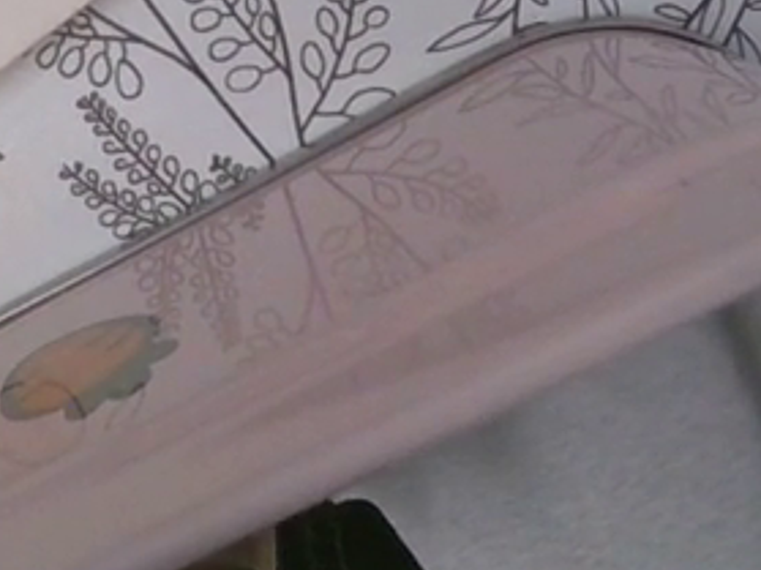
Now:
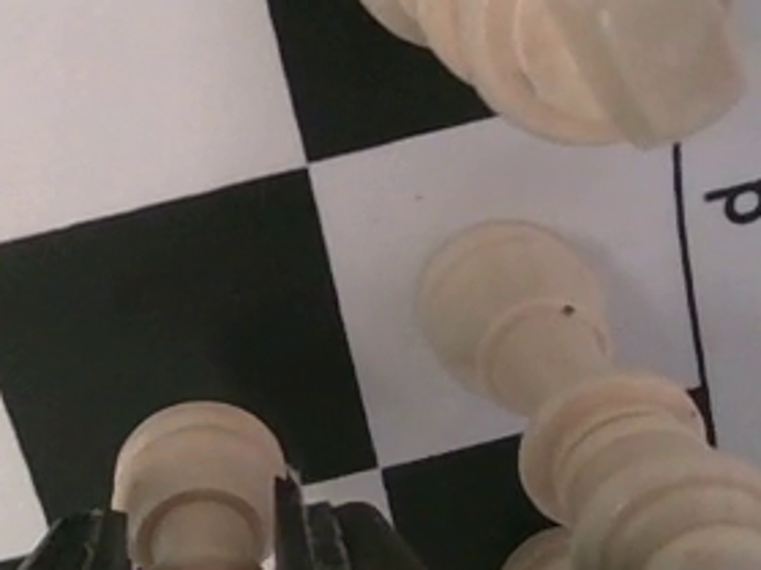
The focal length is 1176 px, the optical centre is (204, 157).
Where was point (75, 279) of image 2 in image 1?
out of view
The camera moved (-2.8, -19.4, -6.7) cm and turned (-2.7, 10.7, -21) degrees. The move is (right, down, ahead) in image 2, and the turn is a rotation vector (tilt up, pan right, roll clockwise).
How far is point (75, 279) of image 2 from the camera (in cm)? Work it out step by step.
In image 1: out of view, so can't triangulate
Depth by eye ≈ 12.0 cm
